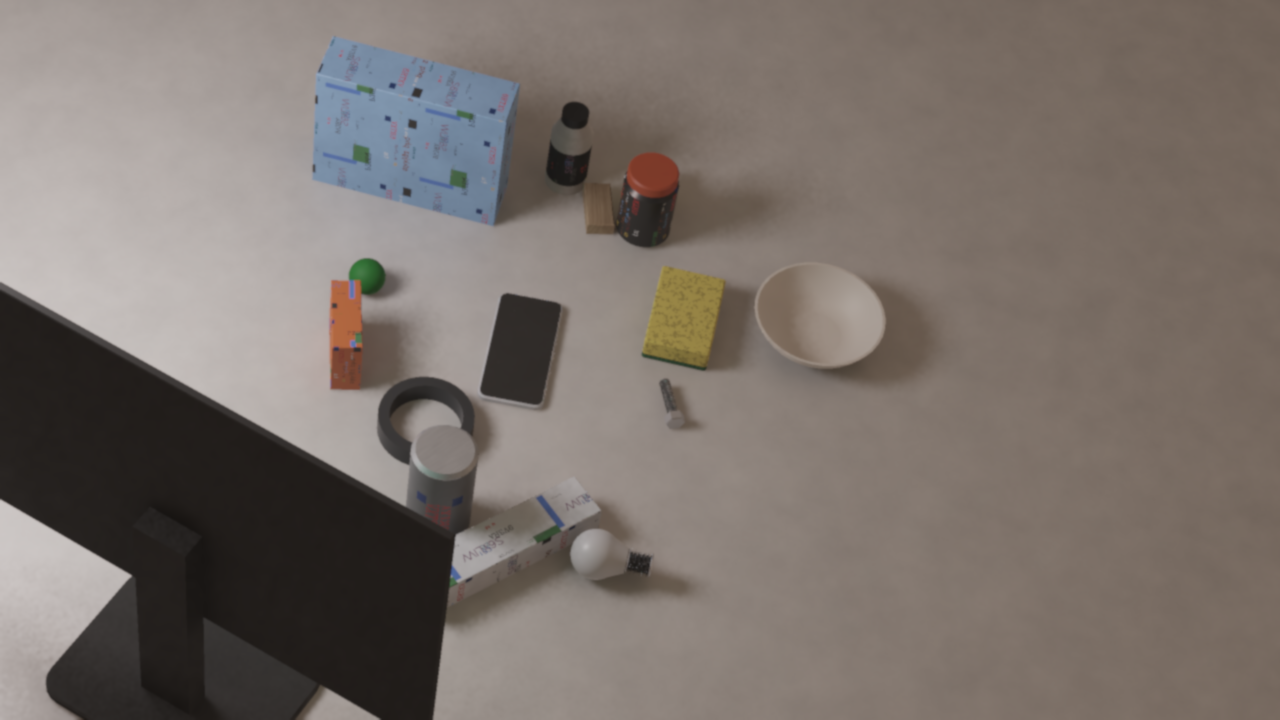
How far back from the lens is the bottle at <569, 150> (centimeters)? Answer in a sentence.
I'd say 281 centimeters.
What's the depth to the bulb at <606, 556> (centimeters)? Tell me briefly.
252 centimeters, roughly.
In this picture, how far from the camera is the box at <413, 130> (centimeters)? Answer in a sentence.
The camera is 274 centimeters from the box at <413, 130>.
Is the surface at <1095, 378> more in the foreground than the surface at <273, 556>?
No.
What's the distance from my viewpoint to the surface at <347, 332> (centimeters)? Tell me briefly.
Close to 262 centimeters.
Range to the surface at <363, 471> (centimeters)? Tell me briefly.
Somewhere near 260 centimeters.
